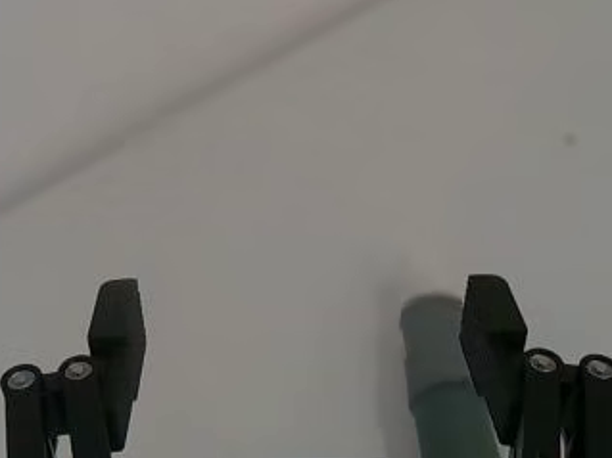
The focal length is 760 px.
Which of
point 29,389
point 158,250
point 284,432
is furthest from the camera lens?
point 158,250

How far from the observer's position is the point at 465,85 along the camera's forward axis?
40.6 centimetres

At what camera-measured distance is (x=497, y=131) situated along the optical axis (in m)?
0.378

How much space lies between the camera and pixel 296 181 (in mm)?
385

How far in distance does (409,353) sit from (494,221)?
82 mm

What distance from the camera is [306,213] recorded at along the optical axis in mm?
366

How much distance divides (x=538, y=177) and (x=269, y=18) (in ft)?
0.629

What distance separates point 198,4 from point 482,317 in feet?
0.997

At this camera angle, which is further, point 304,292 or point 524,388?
point 304,292

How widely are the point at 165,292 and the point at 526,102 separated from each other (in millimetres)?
205

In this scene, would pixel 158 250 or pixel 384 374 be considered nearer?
pixel 384 374

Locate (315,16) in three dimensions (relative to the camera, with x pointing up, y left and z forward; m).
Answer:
(0.133, -0.006, 0.470)

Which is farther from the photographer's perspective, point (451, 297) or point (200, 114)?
point (200, 114)

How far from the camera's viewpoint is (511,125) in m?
0.378

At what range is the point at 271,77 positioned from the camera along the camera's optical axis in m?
0.444

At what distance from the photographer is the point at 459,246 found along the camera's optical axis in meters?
0.331

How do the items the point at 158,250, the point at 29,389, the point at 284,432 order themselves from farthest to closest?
the point at 158,250, the point at 284,432, the point at 29,389

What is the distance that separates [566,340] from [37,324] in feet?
0.754

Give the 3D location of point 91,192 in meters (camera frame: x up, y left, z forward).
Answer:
(0.020, 0.117, 0.407)

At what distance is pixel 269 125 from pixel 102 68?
9.5 cm

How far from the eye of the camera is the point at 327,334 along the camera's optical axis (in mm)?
313

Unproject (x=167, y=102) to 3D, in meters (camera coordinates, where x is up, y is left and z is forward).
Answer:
(0.074, 0.081, 0.436)

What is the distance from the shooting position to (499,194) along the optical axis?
34.7 centimetres
